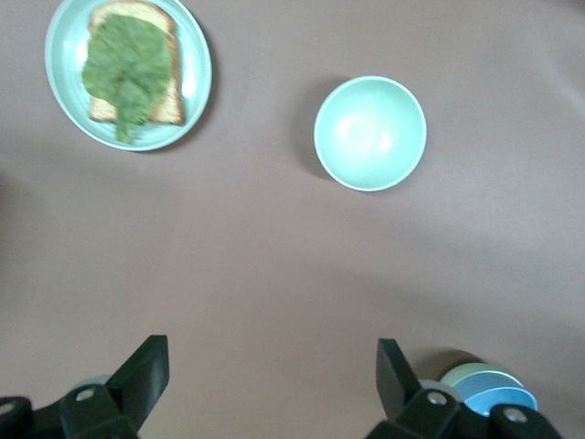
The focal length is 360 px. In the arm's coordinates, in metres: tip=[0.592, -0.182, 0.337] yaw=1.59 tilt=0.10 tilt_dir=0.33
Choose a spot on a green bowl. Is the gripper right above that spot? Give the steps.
Green bowl: pixel (370, 125)
Going straight down, the gripper lands at: (280, 223)
Gap right in the picture ≈ 0.122 m
Gap up in the picture ≈ 0.133 m
Picture right, in the arm's axes = (cos(yaw), sin(yaw)) = (cos(1.59), sin(1.59)) = (-0.019, 1.000)
Picture up, in the arm's axes = (-sin(yaw), cos(yaw)) = (-1.000, -0.019)
Move = gap right × picture right + gap up × picture up = 0.122 × (-0.019, 1.000) + 0.133 × (-1.000, -0.019) = (-0.135, 0.119) m
Target = tip + move = (0.592, -0.182) + (-0.135, 0.119) = (0.457, -0.063) m
Distance to move = √((-0.135)² + 0.119²) = 0.180 m
Lined up (within 0.02 m)? 0.180 ≥ 0.02, so no
